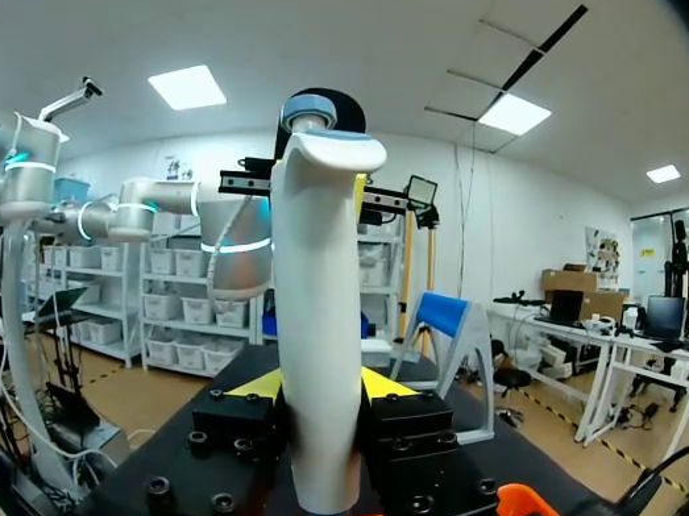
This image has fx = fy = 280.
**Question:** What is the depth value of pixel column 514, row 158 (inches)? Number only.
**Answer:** 119.2

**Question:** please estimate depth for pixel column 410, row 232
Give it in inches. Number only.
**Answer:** 86.4

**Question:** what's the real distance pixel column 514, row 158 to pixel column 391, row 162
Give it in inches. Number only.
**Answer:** 70.2

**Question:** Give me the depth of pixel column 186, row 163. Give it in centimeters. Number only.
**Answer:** 270.6

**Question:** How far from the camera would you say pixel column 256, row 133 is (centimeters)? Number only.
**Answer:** 278.9

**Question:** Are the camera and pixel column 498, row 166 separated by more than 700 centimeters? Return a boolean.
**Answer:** false

